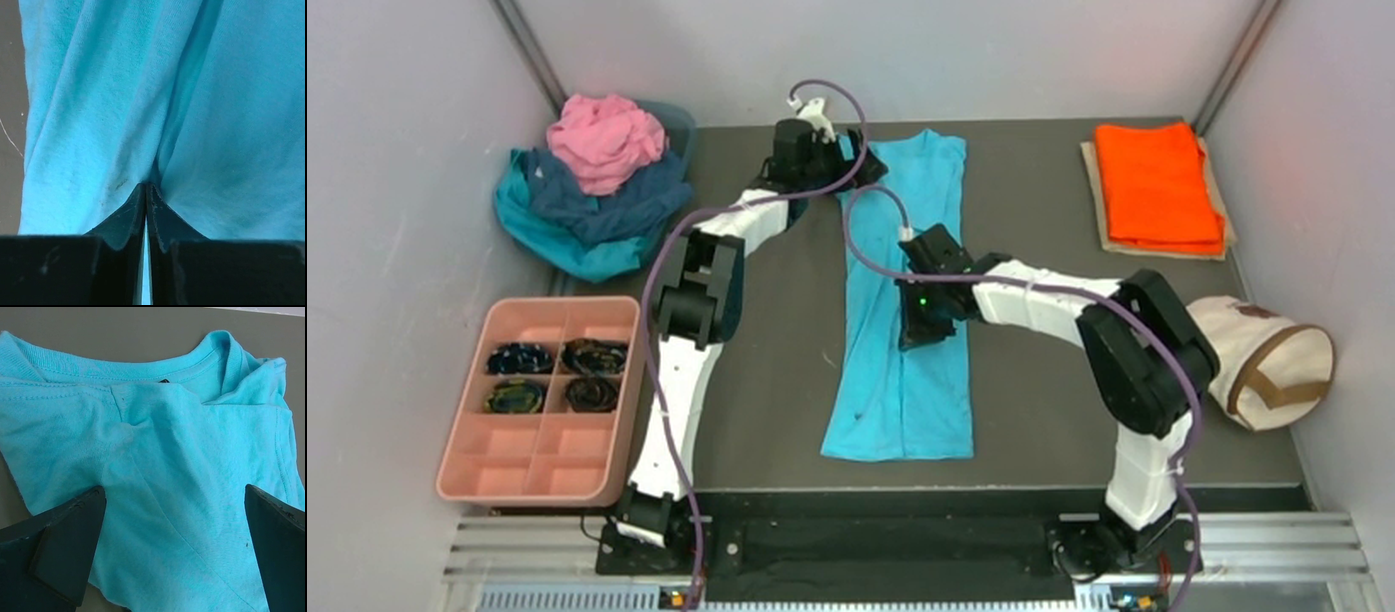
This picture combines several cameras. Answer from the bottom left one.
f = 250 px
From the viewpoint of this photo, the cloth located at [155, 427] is 16.7 cm away.
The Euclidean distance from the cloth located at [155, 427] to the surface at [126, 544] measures 7.6 cm.
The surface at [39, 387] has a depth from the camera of 13.7 cm.
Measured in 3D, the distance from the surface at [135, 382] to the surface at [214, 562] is 13.4 cm.
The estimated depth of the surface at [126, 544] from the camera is 15.0 cm.
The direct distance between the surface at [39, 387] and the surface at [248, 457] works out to 16.4 cm.
